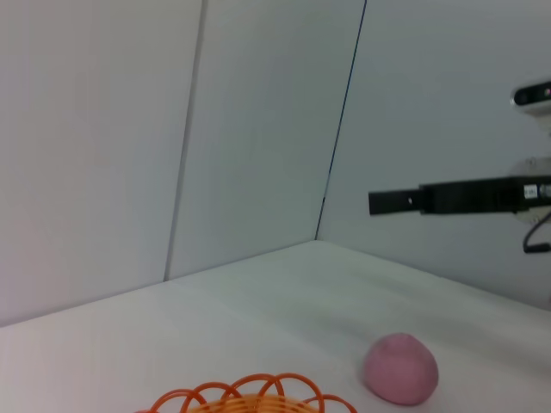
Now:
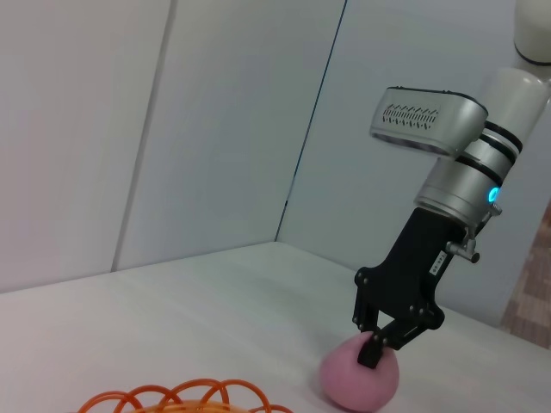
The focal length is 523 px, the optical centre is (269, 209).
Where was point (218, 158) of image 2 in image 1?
[254, 165]
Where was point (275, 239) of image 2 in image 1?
[316, 237]
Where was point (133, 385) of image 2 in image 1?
[196, 383]
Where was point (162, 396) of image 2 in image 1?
[223, 391]
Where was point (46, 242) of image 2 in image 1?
[105, 258]
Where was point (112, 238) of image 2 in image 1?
[163, 249]
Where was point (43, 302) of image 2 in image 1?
[107, 313]
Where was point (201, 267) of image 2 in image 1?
[246, 270]
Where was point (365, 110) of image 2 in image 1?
[394, 104]
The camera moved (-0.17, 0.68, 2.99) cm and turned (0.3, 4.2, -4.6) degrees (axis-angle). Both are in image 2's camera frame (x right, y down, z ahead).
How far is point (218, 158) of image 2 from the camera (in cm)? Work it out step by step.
Same point in image 1: (254, 165)
Lens distortion: small
Corrected for the turn = (254, 165) rotated by (-0.3, -4.2, 4.6) degrees = (219, 165)
Shift in y = 165 - 158 = 7 px, too small to triangulate
Depth by eye ≈ 69.9 cm
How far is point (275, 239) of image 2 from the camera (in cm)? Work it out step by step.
Same point in image 1: (316, 237)
Lens distortion: small
Corrected for the turn = (316, 237) rotated by (-0.3, -4.2, 4.6) degrees = (275, 242)
Shift in y = 242 - 239 = 3 px, too small to triangulate
Depth by eye ≈ 95.4 cm
